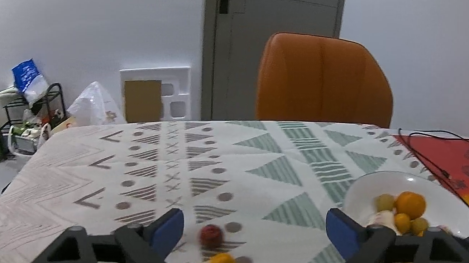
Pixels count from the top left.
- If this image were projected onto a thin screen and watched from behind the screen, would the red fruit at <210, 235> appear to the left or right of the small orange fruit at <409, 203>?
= right
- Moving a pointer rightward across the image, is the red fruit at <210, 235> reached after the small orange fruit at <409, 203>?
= no
